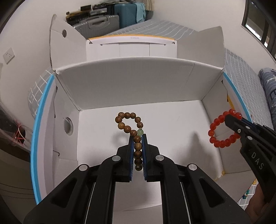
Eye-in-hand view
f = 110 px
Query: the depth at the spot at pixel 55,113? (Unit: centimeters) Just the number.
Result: 12.3
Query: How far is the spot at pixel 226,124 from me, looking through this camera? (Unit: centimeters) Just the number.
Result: 11.7
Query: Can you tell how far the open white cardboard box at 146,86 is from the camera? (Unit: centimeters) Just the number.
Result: 19.1
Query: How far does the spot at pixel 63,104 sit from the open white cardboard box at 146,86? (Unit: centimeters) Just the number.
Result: 15.4
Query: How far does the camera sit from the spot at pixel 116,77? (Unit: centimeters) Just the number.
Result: 16.1
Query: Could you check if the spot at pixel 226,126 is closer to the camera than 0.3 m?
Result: Yes.
